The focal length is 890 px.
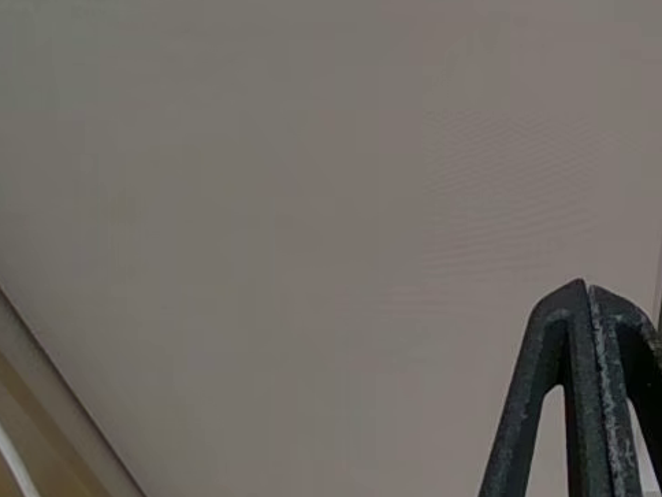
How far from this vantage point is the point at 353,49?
457 mm

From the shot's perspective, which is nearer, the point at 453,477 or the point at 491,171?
the point at 491,171

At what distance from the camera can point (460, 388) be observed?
0.655 meters

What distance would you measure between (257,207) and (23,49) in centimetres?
13.9

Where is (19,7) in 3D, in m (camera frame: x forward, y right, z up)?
(0.460, -0.139, 0.109)

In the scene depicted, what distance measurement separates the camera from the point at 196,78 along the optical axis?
47.8 cm

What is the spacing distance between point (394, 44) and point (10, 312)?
0.317 metres

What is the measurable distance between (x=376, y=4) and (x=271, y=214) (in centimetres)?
15.0

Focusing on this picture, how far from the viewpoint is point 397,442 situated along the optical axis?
71.2 centimetres

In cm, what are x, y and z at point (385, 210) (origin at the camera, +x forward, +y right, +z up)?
(53.2, 3.3, 2.2)

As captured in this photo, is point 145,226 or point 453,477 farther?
point 453,477

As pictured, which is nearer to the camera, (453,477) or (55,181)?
(55,181)

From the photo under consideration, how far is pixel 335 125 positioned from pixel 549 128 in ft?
0.375

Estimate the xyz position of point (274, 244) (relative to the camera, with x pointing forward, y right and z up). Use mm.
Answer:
(559, -32, 2)

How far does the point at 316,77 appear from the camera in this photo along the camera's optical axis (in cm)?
47.1

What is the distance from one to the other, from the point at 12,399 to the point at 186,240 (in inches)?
6.72

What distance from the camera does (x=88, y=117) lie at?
0.501 metres

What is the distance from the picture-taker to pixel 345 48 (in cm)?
45.8

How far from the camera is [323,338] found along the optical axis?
2.042 ft

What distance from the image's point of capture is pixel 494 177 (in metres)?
0.508
